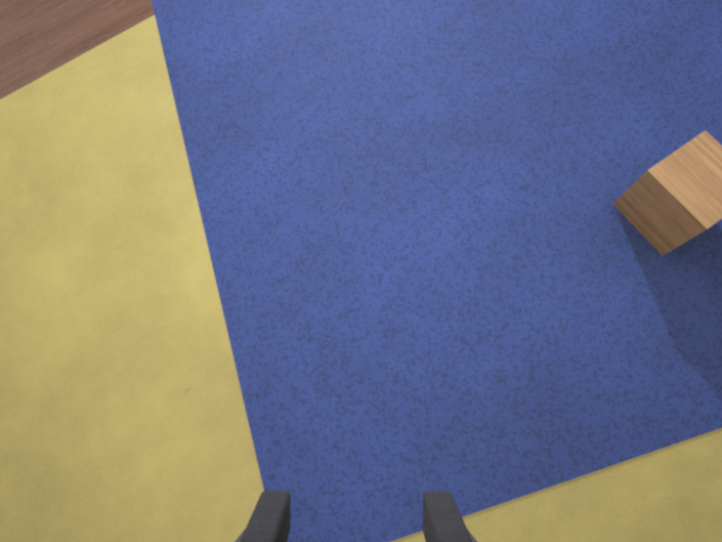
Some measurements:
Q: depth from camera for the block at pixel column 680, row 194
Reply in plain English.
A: Depth: 0.202 meters.
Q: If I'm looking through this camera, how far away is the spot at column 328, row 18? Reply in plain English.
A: About 0.282 meters from the camera.
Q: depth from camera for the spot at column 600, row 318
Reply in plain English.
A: Close to 0.221 meters.
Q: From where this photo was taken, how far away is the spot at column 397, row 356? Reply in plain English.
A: 0.221 meters or so.
